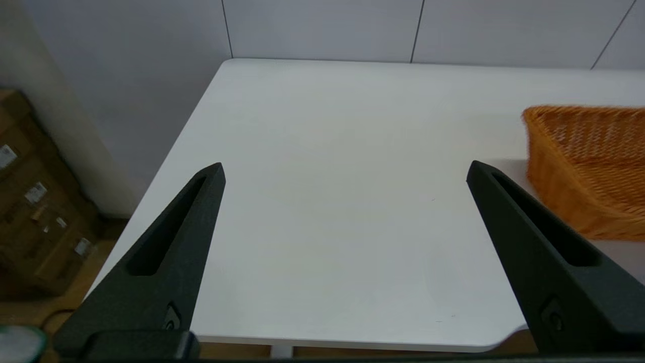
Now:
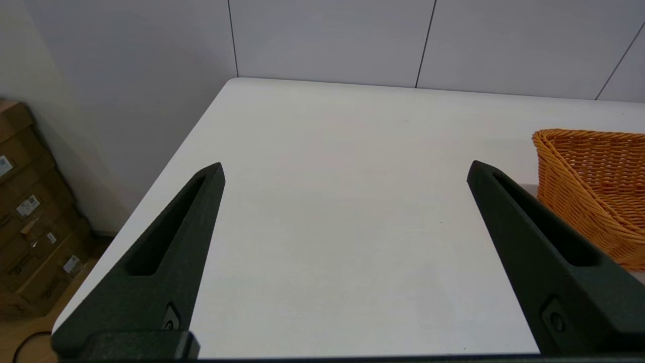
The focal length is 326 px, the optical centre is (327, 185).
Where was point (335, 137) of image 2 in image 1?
[331, 119]
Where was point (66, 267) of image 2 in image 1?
[78, 249]
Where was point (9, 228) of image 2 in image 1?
[20, 214]
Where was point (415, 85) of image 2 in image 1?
[410, 60]
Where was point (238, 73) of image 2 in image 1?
[232, 54]
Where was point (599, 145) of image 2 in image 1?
[587, 120]
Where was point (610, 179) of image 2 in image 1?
[596, 153]
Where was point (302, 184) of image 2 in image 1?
[299, 168]
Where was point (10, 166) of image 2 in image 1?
[14, 155]
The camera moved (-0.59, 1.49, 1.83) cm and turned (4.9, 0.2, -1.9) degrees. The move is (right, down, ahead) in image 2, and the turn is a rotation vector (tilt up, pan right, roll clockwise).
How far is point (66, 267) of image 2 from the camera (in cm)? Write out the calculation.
Match in image 1: (78, 249)
Lens distortion: small
Corrected for the turn = (78, 249) rotated by (-4.9, -0.2, 1.9) degrees = (69, 270)
Disparity in x = 69 - 66 = 3 px, too small to triangulate
Estimated depth ~ 106.8 cm
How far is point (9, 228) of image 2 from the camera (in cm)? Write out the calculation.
Match in image 1: (20, 214)
Lens distortion: small
Corrected for the turn = (20, 214) rotated by (-4.9, -0.2, 1.9) degrees = (13, 232)
Disparity in x = 13 - 9 = 4 px, too small to triangulate
Estimated depth ~ 86.1 cm
